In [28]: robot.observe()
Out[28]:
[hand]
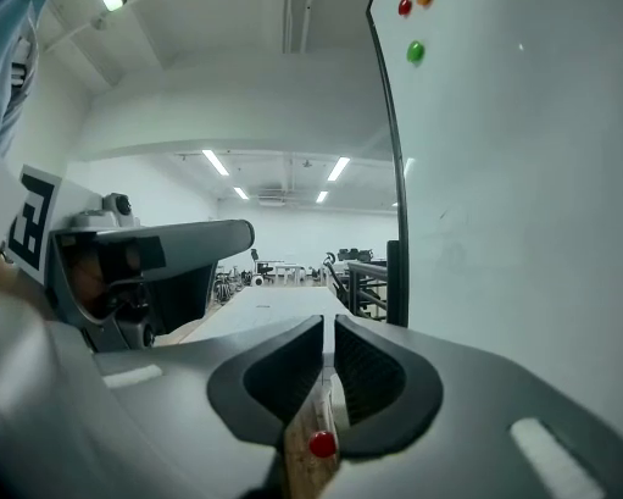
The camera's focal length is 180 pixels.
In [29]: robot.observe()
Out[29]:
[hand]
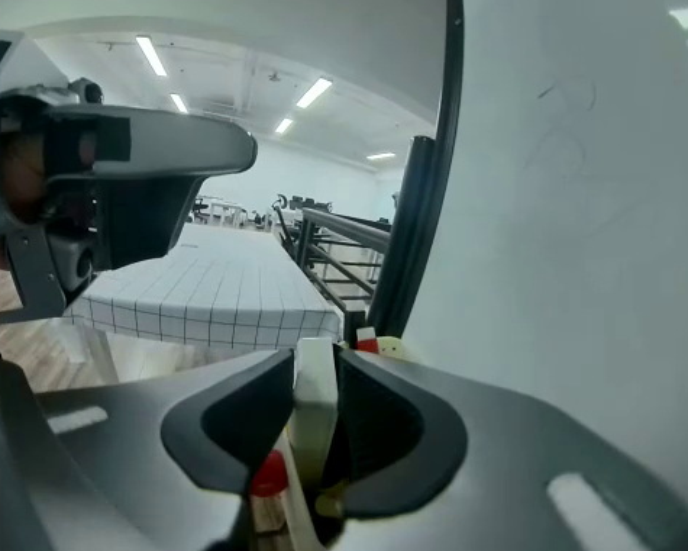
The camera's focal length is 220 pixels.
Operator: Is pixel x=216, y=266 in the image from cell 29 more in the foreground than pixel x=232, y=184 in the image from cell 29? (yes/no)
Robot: Yes.
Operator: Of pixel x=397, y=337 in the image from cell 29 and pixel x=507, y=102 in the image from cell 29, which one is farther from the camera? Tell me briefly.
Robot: Pixel x=397, y=337 in the image from cell 29 is the farther one.
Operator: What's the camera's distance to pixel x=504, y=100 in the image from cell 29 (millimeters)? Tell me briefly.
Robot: I'd say 97 millimetres.
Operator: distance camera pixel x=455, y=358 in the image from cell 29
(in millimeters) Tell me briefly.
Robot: Maybe 145 millimetres.
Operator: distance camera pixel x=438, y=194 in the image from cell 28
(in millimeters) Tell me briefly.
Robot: It's roughly 147 millimetres from the lens.
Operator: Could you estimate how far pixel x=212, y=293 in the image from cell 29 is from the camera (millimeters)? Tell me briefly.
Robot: Estimated at 605 millimetres.
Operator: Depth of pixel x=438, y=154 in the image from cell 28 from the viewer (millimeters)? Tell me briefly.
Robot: Somewhere near 138 millimetres.
